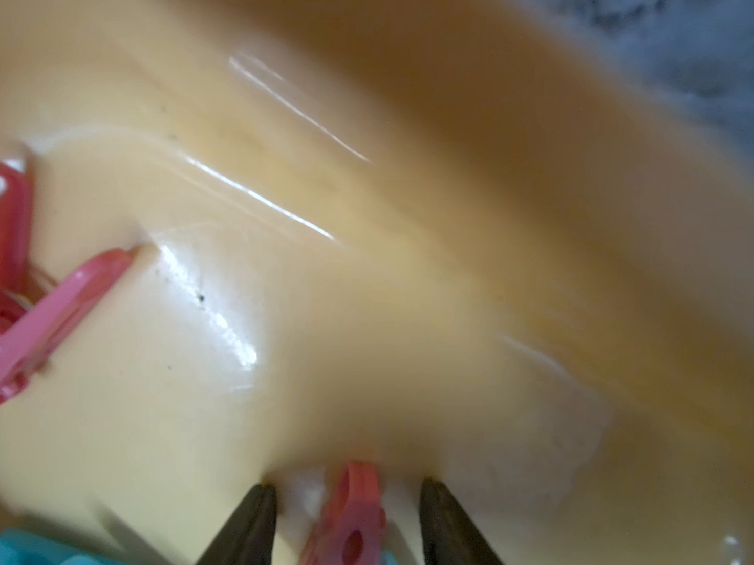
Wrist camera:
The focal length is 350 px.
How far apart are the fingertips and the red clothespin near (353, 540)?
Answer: 0.010 m
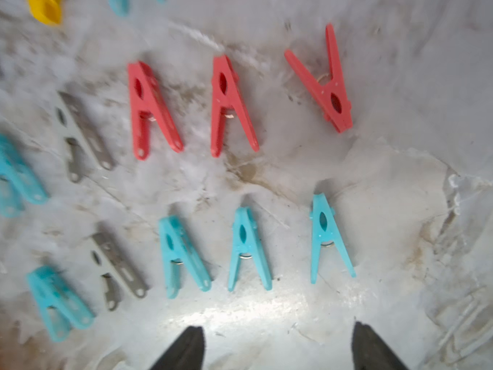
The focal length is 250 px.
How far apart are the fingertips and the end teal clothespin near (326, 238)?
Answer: 0.073 m
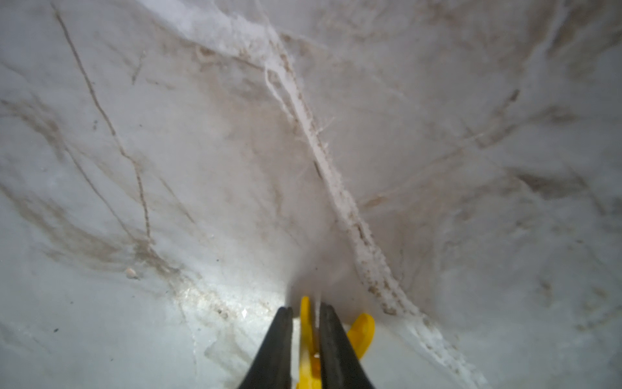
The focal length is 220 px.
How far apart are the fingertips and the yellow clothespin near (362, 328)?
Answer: 0.023 m
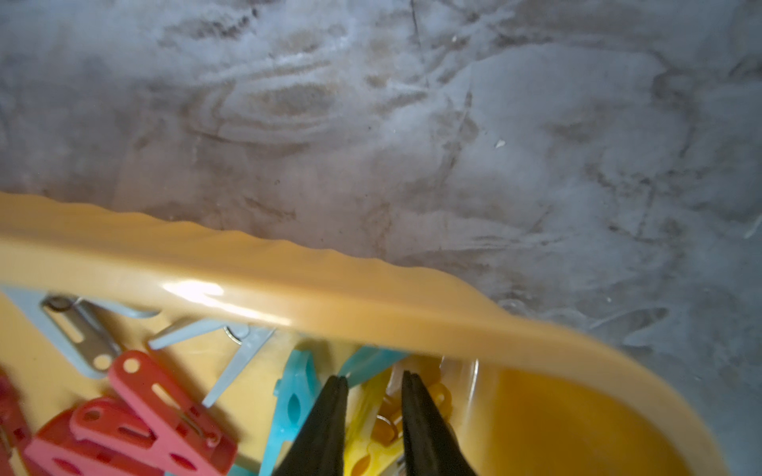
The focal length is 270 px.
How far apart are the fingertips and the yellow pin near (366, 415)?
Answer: 0.013 m
